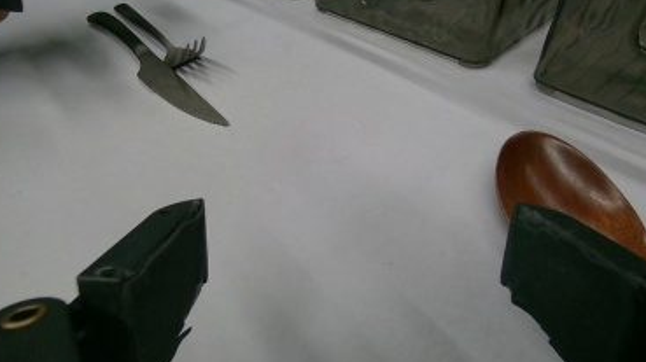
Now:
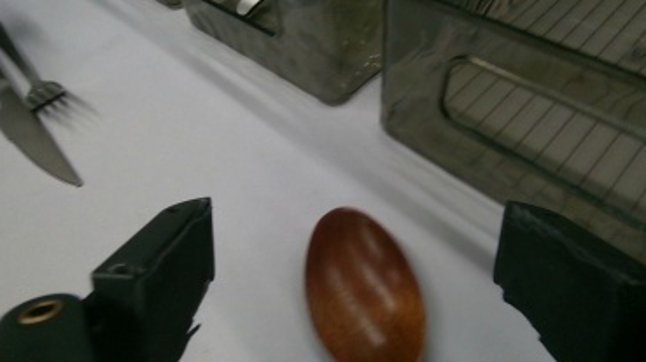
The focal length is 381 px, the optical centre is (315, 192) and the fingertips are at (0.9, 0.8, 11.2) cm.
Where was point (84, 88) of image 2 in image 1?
[217, 54]
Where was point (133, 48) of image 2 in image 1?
[261, 25]
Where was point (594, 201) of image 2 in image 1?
out of view
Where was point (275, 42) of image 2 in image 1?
[424, 6]
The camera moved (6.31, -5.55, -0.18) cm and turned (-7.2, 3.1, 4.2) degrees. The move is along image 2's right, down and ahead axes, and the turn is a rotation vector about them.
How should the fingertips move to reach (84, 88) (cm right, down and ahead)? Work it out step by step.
In image 1: (217, 54)
Lens distortion: small
Corrected for the turn = (217, 54) rotated by (7.2, -3.1, -4.2) degrees = (176, 3)
Shift in x = 176 − 84 = 92 px
Pixels from centre = 176 − 315 = -139 px
Depth = (focal length × move right − pixels from centre × move ahead) / shift = (381 × 6.31 − (-139) × (-0.18)) / 92 = (2404.11 − 25.02) / 92 = 2379.09 / 92 = 25.9 cm
Right of the camera ≈ -15.8 cm
Down from the camera ≈ -7.2 cm
From the fingertips = (right, down, depth) − fingertips = (-15.8, -7.2, 25.9) − (0.9, 0.8, 11.2) = (-16.7, -8.0, 14.7) cm
If I closed now, would that point be between the fingertips? no
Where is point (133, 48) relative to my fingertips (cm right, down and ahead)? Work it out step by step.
In image 1: (261, 25)
Lens distortion: small
Corrected for the turn = (261, 25) rotated by (7.2, -3.1, -4.2) degrees = (221, -32)
Shift in x = 221 − 133 = 88 px
Pixels from centre = 221 − 315 = -94 px
Depth = (focal length × move right − pixels from centre × move ahead) / shift = (381 × 6.31 − (-94) × (-0.18)) / 88 = (2404.11 − 16.92) / 88 = 2387.19 / 88 = 27.1 cm
Right of the camera = (x − centre x) × depth / focal length = (133 − 315) × 27.1 / 381 = -12.9 cm
Down from the camera = (y − centre y) × depth / focal length = (48 − 192) × 27.1 / 381 = -10.2 cm
From the fingertips = (right, down, depth) − fingertips = (-12.9, -10.2, 27.1) − (0.9, 0.8, 11.2) = (-13.8, -11.0, 15.9) cm
If I closed now, would that point be between the fingertips? no
